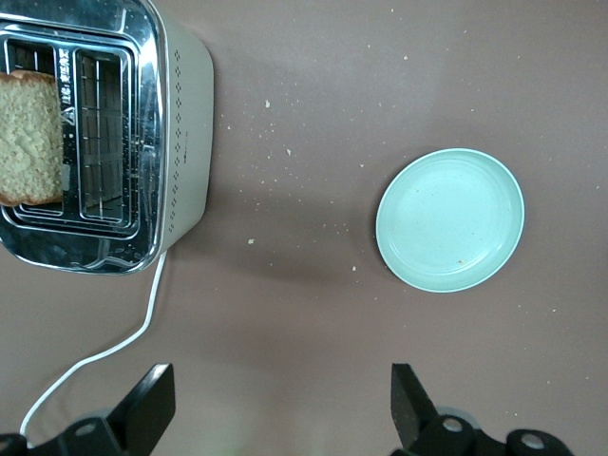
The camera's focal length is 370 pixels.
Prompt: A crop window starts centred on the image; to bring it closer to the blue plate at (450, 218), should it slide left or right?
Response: Right

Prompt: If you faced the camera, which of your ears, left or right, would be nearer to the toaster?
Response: Right

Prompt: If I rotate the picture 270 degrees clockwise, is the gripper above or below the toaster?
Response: Above

